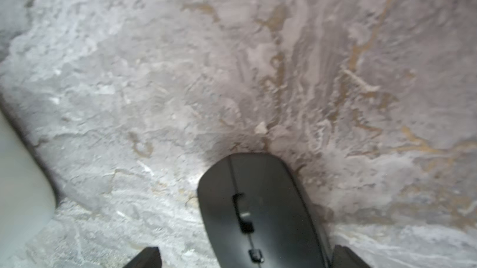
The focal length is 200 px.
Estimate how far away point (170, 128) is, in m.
0.11
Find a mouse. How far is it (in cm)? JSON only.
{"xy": [268, 238], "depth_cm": 8.8}
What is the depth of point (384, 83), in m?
0.08
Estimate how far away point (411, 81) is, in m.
0.08
